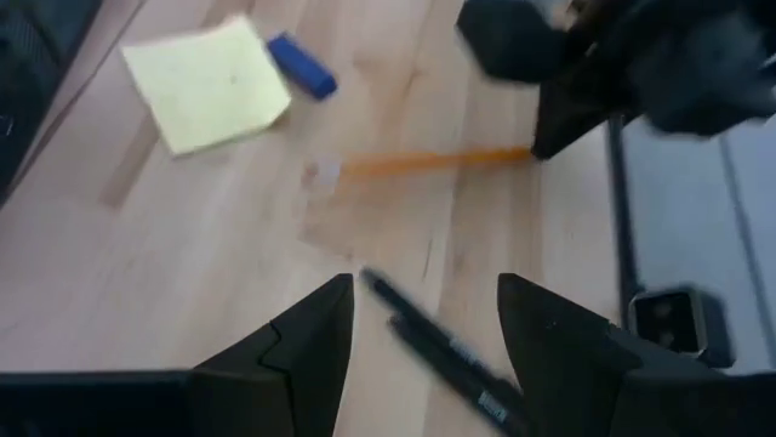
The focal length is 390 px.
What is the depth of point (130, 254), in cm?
18.9
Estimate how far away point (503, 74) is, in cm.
20.7
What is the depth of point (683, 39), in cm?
18.4
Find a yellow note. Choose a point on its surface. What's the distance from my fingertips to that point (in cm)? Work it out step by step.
Where the fingertips would meet: at (427, 290), depth ~ 11.0 cm
Yellow note: at (211, 86), depth ~ 23.3 cm
Forward = object depth - fingertip depth = 23.3 - 11.0 = 12.3 cm
Right of the fingertips ~ -11.7 cm
Down from the fingertips ~ -10.0 cm
Distance = sqrt(forward**2 + right**2 + down**2) = sqrt(12.3**2 + (-11.7)**2 + (-10.0)**2) = 19.7 cm
